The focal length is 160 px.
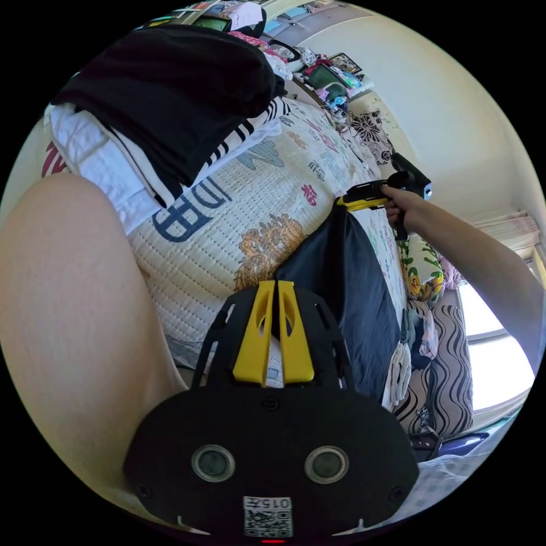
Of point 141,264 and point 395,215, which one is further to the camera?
point 395,215

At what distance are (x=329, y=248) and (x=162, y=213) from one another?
248 mm

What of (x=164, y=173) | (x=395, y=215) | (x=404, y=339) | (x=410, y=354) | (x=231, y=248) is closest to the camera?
(x=164, y=173)

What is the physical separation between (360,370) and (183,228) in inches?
15.99

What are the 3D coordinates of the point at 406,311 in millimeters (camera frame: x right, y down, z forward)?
(886, 219, 840)

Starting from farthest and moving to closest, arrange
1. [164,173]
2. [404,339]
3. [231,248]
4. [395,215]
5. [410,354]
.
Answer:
1. [404,339]
2. [410,354]
3. [395,215]
4. [231,248]
5. [164,173]

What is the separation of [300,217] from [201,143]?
0.19 metres

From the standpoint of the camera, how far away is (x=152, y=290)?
4.59 inches

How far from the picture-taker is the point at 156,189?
9.9 centimetres

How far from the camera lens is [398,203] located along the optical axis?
0.757ft

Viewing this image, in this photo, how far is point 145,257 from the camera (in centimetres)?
11.3

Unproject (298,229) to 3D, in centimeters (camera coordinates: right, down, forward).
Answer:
(3.8, -7.7, 24.3)

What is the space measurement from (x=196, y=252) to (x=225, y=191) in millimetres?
82

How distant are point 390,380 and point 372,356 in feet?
1.29

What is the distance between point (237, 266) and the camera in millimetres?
161

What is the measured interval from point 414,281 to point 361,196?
1.17m

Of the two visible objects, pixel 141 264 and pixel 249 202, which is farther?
pixel 249 202

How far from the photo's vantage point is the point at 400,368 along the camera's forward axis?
0.50 metres

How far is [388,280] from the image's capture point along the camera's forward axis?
566 millimetres

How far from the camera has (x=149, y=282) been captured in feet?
0.38

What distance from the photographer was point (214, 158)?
13.8 cm

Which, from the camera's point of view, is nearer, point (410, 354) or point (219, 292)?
point (219, 292)

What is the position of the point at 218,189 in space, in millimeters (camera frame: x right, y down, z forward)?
(-64, -101, 158)
